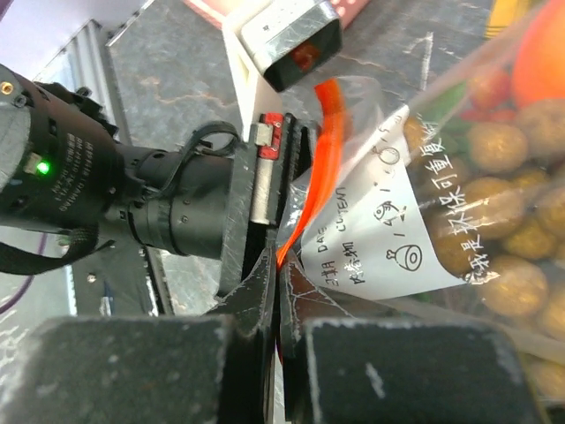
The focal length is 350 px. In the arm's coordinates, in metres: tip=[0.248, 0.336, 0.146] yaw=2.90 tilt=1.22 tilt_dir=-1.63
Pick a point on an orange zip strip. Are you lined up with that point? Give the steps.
Orange zip strip: at (328, 152)
Spot straight below the gripper: (279, 252)
Gap right in the image ≈ 0.023 m
Gap up in the image ≈ 0.046 m
Image right, in the arm's axes = (cos(yaw), sin(yaw)) = (cos(2.90), sin(2.90)) = (-0.971, 0.239)
Image up, in the arm's axes = (-sin(yaw), cos(yaw)) = (-0.239, -0.971)
Move = gap right × image right + gap up × image up = 0.023 × (-0.971, 0.239) + 0.046 × (-0.239, -0.971) = (-0.033, -0.039) m
Target = tip + move = (0.248, 0.336) + (-0.033, -0.039) = (0.215, 0.297) m
Distance to move = √((-0.033)² + (-0.039)²) = 0.051 m
Lined up (within 0.02 m)? 0.051 ≥ 0.02, so no
